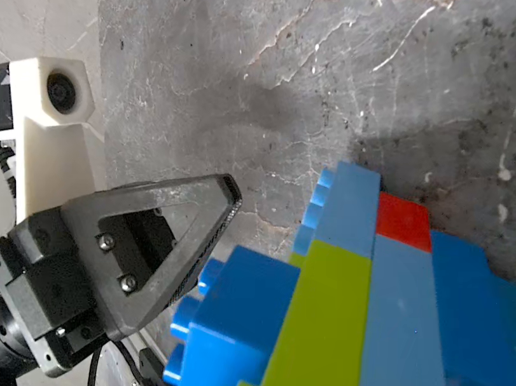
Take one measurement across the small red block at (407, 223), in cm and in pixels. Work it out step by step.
True span ~ 1.8 cm
Endpoints: (377, 212), (429, 231)
Apparent span = sqrt((429 - 377)**2 + (231 - 212)**2) = 55 px
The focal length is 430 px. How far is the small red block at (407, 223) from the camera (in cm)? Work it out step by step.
Depth = focal length * true span / apparent span = 430 * 1.8 / 55 = 14.1 cm
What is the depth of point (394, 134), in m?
0.174
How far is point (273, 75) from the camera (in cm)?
23.4
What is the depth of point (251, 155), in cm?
26.0
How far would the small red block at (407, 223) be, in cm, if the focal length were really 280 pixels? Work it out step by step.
Depth = focal length * true span / apparent span = 280 * 1.8 / 55 = 9.2 cm
